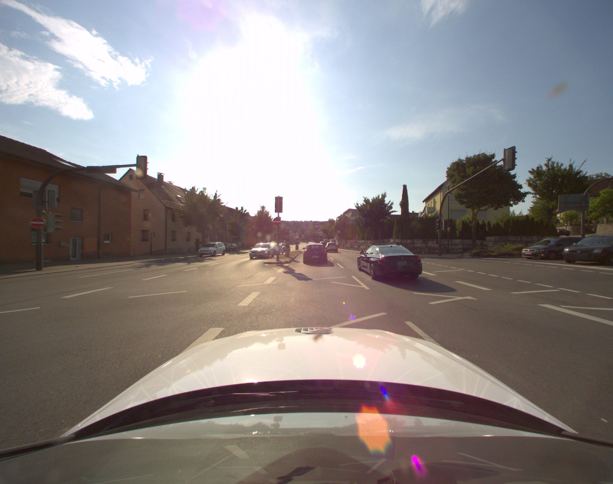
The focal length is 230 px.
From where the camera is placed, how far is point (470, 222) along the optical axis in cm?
2484

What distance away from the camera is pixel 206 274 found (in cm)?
1104

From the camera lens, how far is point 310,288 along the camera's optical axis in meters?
7.50

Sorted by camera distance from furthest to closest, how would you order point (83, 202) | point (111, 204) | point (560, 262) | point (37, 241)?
1. point (111, 204)
2. point (83, 202)
3. point (37, 241)
4. point (560, 262)

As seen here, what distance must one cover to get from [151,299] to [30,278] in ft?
32.3

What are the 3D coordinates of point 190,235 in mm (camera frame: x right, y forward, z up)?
(-18253, 34646, 849)

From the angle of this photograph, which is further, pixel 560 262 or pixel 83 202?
pixel 83 202

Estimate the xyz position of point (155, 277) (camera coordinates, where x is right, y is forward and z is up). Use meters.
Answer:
(-7.14, 10.55, -1.65)

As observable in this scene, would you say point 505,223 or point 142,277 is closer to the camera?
point 142,277

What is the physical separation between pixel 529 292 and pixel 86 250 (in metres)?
28.6

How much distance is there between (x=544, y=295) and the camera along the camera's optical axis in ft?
20.0

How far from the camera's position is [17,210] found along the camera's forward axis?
15.1 meters

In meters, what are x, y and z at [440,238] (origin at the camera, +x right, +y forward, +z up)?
(11.87, 20.92, 0.18)

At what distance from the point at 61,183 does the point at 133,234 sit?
40.9 feet

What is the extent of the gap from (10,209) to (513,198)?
123 ft

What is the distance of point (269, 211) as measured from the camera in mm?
63128

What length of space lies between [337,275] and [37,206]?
1748 cm

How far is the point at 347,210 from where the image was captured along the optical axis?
74799 millimetres

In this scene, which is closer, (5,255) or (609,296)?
(609,296)

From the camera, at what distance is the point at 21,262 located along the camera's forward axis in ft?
50.2

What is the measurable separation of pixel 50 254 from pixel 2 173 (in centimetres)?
578

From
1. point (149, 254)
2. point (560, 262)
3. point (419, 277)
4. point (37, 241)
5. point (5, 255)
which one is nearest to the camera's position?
point (419, 277)

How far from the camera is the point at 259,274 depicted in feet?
36.0
